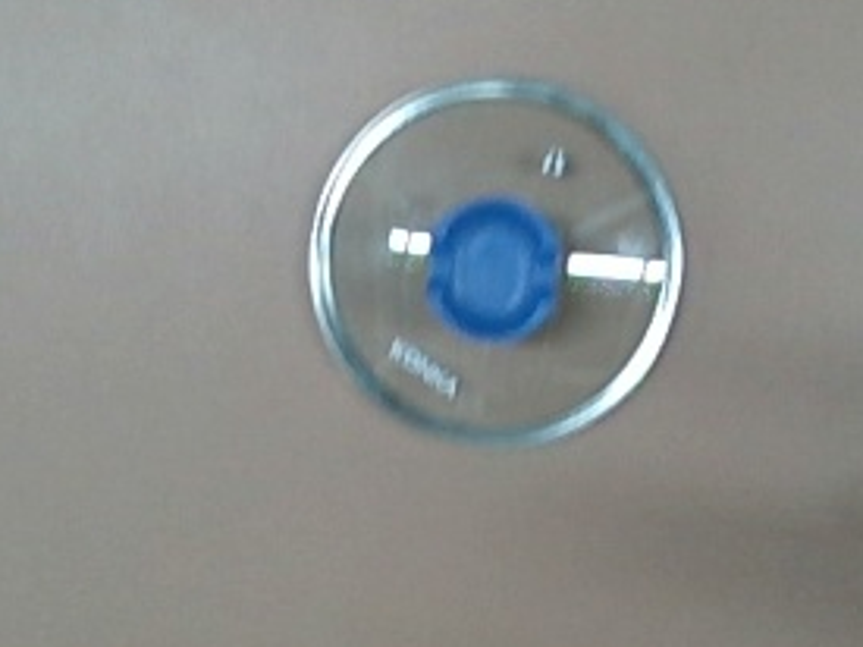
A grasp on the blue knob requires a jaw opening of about 55 millimeters.
